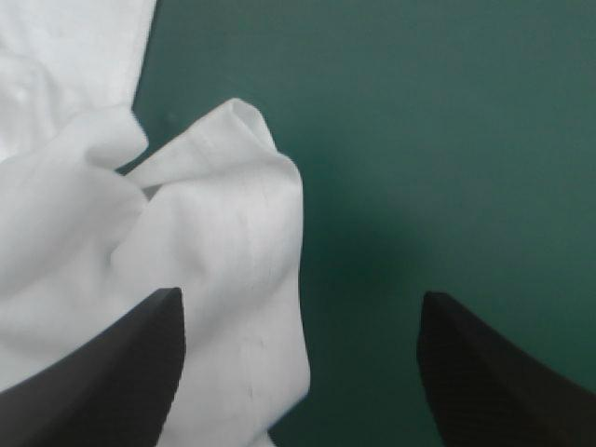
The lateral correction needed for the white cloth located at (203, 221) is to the left.
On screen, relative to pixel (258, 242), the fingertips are lower.
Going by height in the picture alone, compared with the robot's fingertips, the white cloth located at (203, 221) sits higher.
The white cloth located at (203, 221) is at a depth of 16.3 centimeters.
